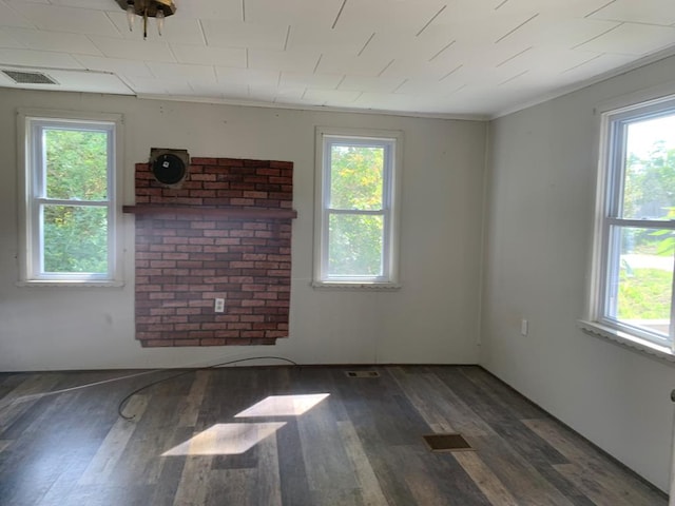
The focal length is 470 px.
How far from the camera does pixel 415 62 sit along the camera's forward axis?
276cm

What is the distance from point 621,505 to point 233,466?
1956 millimetres

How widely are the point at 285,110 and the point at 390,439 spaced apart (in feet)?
8.93

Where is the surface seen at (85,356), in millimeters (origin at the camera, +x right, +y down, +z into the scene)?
(-2080, 859, 3918)

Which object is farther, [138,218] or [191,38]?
[138,218]

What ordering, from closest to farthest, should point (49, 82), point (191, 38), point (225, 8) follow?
point (225, 8)
point (191, 38)
point (49, 82)

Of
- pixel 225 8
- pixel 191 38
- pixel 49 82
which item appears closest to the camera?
pixel 225 8

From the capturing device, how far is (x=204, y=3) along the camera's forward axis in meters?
2.03

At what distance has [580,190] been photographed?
3047 millimetres

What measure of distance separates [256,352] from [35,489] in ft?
6.67

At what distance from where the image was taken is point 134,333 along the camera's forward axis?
156 inches

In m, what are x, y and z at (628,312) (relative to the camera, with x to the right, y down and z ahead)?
(1.69, 0.35, 2.76)

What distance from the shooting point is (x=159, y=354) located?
402cm

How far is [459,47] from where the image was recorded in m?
2.49

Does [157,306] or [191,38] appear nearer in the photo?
[191,38]

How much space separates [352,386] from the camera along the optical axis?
3799 millimetres

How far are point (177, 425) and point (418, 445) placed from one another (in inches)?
59.6

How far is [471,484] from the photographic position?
2.46 meters

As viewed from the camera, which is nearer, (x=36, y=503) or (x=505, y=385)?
(x=36, y=503)

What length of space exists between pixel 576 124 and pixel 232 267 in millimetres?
2808

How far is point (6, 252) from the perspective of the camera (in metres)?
3.75

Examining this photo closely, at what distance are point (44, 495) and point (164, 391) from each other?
1323 mm

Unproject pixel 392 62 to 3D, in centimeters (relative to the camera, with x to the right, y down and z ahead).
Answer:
(32, -112, 278)
